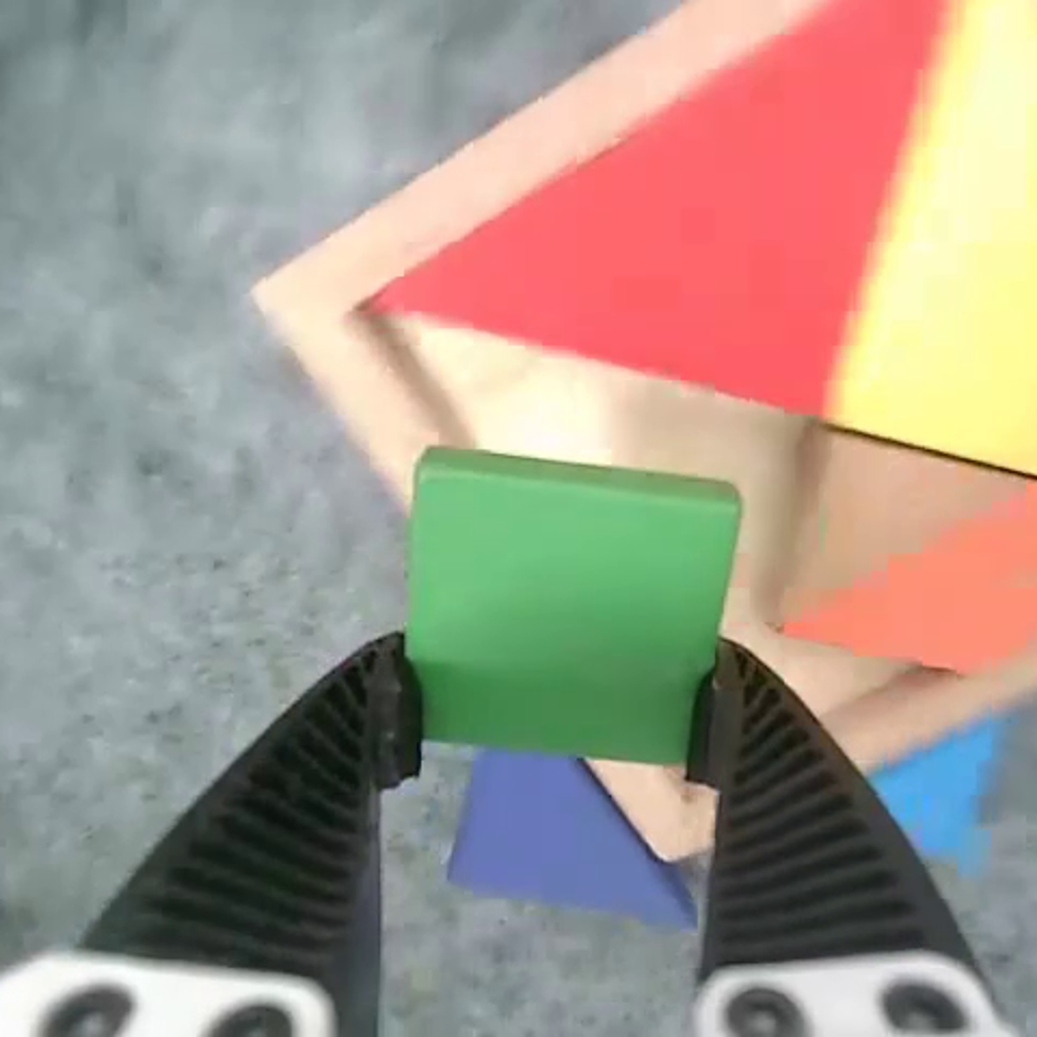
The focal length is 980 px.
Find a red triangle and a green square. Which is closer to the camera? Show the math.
Red triangle: at (698, 253), depth ~ 14.4 cm
Green square: at (569, 584), depth ~ 11.4 cm
Compare the depths: 11.4 < 14.4
Closer to the camera: green square
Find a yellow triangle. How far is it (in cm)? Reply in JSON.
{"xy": [1012, 335], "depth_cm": 15.1}
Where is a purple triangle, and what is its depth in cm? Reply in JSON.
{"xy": [545, 837], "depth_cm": 18.2}
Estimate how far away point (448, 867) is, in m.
0.185
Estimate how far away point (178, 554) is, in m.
0.168
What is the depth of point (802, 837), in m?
0.093
